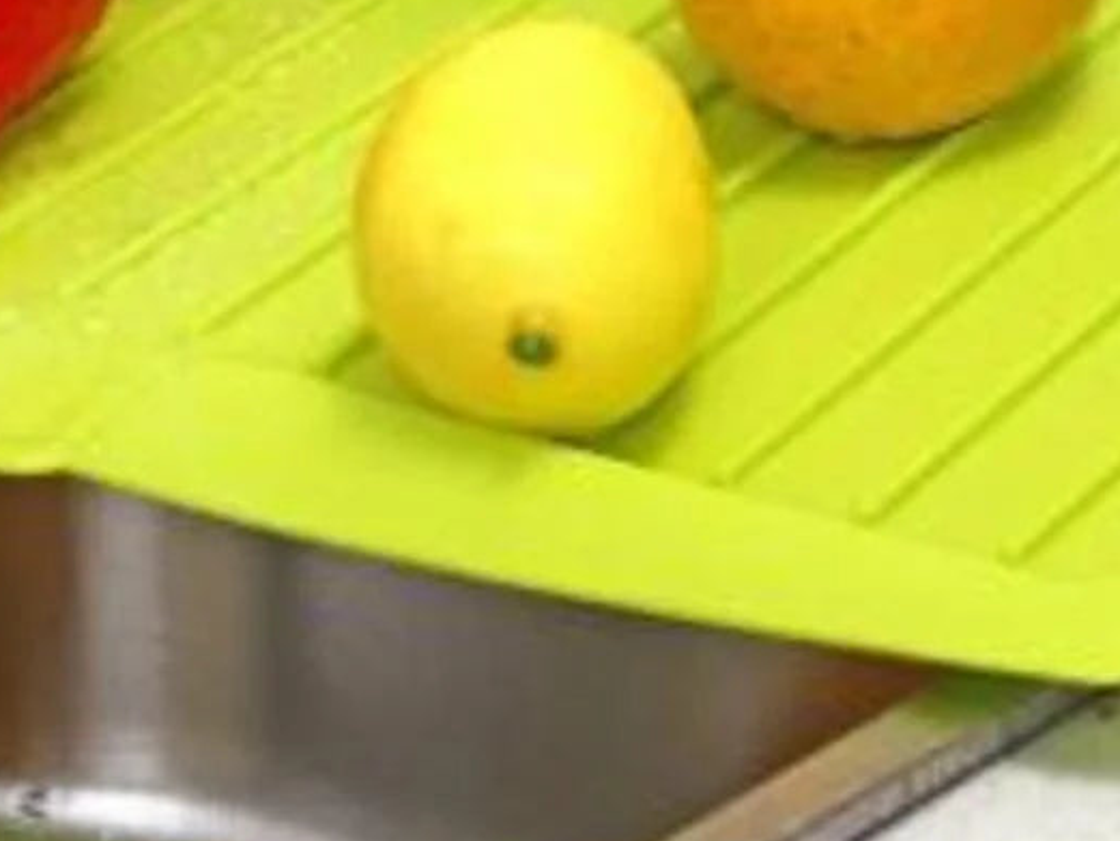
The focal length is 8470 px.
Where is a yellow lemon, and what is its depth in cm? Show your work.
Position in the image: (540, 229)
Edges: (532, 426), (544, 22)
Size in pixels = sqrt((544 - 532)**2 + (426 - 22)**2) = 404 px
Real size ~ 6.3 cm
Depth = focal length * real size / size in pixels = 8470 * 6.3 / 404 = 132.1 cm
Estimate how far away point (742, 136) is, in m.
1.440
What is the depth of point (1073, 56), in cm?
146.3
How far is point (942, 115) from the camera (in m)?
1.425
